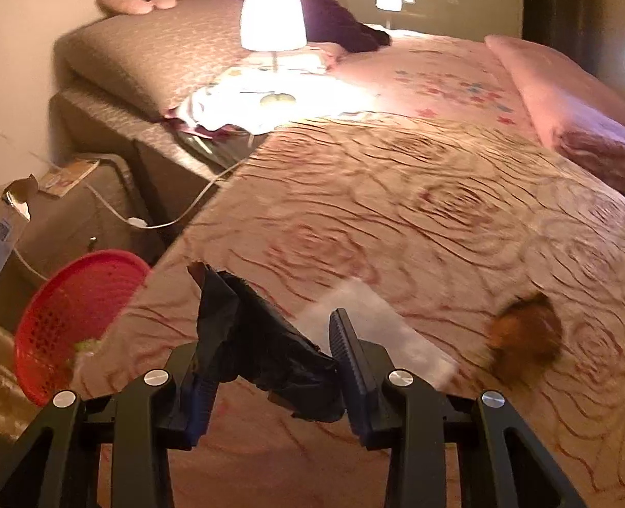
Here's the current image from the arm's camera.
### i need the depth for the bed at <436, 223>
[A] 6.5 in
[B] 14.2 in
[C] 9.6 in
[C]

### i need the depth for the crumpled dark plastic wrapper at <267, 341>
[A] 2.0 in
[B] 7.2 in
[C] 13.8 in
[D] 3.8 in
[D]

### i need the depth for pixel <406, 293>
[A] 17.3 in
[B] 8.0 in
[B]

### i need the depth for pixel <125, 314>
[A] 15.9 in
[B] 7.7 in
[B]

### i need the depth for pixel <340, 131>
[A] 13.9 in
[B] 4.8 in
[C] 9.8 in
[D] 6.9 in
[A]

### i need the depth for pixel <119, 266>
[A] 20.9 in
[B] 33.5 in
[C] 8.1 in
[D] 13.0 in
[D]

